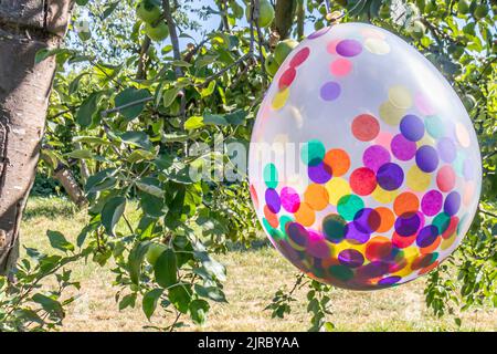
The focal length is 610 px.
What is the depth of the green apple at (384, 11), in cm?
187.6
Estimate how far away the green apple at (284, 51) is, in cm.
125.9
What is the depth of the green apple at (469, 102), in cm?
176.8
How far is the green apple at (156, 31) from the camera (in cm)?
153.8
